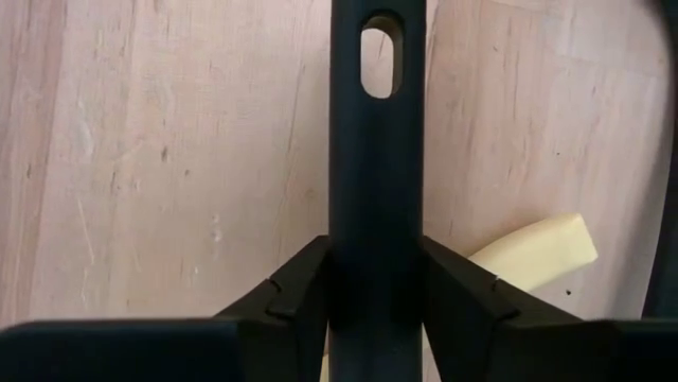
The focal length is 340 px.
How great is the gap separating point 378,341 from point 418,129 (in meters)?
0.057

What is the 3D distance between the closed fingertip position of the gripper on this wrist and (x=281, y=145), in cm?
4.6

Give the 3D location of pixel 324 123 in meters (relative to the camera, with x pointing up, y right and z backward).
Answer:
(0.023, -0.006, -0.112)

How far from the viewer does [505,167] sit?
12.2 cm

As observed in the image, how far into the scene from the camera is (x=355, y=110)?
3.40 inches

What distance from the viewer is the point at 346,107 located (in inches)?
3.42

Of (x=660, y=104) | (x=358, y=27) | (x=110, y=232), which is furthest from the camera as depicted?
(x=660, y=104)

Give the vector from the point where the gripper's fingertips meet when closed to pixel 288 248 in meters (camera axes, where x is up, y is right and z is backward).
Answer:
(0.001, -0.028, -0.004)

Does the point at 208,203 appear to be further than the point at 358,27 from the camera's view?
Yes

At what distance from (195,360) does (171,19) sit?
104 millimetres

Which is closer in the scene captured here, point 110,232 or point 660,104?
point 110,232

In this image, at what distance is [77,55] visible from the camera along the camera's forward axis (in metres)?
0.100

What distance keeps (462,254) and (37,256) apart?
5.39 inches

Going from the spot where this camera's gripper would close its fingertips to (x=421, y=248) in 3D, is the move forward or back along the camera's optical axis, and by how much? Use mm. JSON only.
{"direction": "back", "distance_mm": 20}

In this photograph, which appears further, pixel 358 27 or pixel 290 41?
pixel 290 41

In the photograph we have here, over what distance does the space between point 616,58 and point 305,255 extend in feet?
0.437

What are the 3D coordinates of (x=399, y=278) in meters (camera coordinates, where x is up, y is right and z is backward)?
(-0.023, 0.016, -0.092)

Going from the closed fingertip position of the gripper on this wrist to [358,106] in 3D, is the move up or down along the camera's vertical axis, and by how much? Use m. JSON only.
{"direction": "up", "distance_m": 0.041}

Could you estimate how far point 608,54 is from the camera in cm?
12.4

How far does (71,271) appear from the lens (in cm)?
10.5

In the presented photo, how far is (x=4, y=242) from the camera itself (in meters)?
0.101

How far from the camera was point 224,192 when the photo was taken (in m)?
0.109

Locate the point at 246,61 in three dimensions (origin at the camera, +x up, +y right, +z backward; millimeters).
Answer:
(42, -30, -107)

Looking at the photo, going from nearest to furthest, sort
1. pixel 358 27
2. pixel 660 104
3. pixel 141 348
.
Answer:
pixel 141 348
pixel 358 27
pixel 660 104

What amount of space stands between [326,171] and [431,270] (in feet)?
0.156

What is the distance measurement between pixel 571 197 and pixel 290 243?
105mm

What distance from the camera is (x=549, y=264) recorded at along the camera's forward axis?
0.113m
